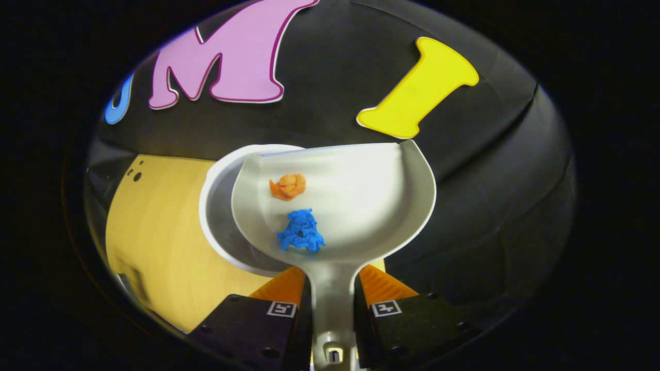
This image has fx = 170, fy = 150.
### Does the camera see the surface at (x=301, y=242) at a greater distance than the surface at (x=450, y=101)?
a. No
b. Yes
a. No

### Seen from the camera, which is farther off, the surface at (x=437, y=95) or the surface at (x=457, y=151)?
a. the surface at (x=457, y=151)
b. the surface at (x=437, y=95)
a. the surface at (x=457, y=151)

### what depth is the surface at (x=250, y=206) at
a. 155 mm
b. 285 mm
a. 155 mm

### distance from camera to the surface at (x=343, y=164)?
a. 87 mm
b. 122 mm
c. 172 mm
c. 172 mm

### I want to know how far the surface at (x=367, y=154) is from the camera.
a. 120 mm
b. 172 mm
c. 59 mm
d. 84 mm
b. 172 mm

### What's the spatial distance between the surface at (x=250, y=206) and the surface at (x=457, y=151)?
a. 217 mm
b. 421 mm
b. 421 mm

